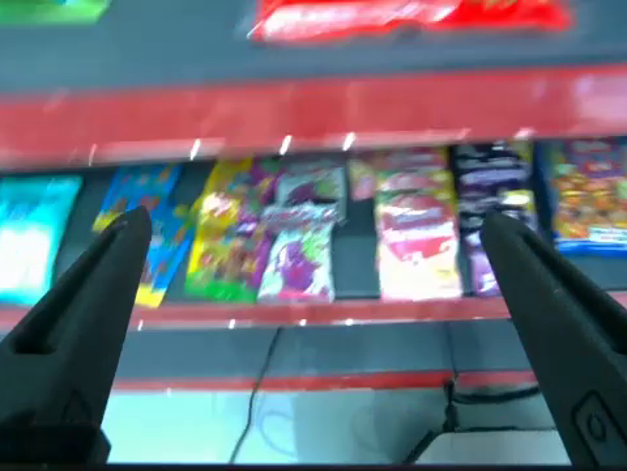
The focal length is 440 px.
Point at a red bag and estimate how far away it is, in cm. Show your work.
Pixel: (291, 20)
Endpoints: (256, 20), (570, 20)
Size in pixels = 570 - 256 = 314 px
True size ~ 18.0 cm
Depth = focal length * true size / size in pixels = 440 * 18.0 / 314 = 25.2 cm
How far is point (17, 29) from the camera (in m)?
0.29
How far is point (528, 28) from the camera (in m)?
0.25
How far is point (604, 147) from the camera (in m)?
0.66
